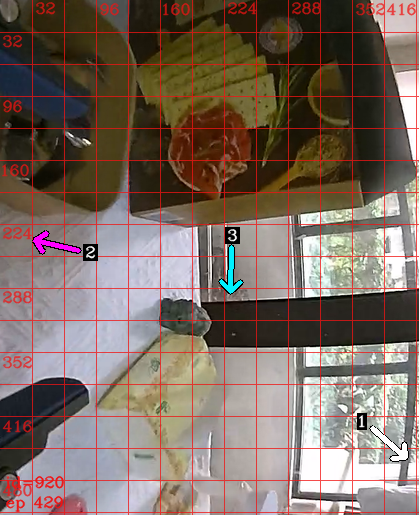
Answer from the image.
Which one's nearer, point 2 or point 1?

point 2

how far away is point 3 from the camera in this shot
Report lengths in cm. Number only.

192.5

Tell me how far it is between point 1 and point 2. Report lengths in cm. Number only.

217.1

